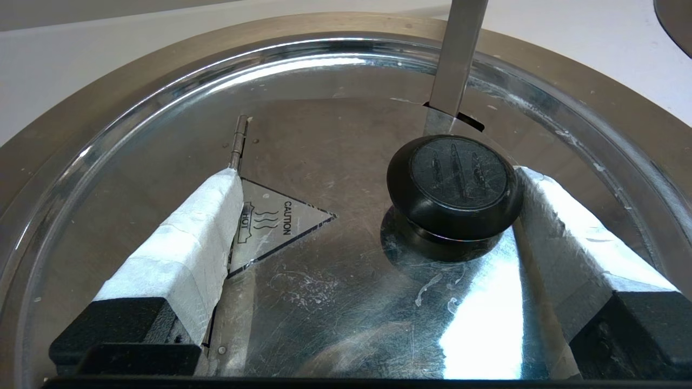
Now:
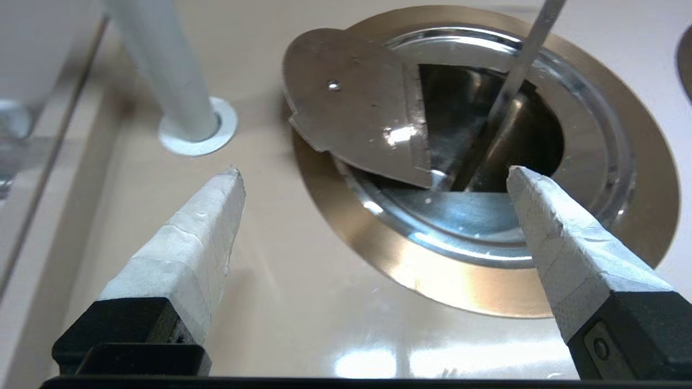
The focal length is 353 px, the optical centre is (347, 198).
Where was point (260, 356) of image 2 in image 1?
out of view
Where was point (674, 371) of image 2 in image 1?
on the gripper
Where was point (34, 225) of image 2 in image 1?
out of view
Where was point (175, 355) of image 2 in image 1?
on the gripper
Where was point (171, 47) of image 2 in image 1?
out of view
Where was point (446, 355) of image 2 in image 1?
out of view
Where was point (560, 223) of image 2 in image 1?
on the gripper
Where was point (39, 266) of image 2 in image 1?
out of view
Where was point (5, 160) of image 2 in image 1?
out of view
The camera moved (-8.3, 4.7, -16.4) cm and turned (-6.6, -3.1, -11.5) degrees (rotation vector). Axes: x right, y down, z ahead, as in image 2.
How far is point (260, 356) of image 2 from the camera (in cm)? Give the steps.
Match in image 1: out of view, so can't triangulate
Depth: about 19.8 cm
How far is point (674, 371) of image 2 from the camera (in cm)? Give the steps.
Match in image 1: it moves with the camera, so can't triangulate
Depth: about 6.3 cm
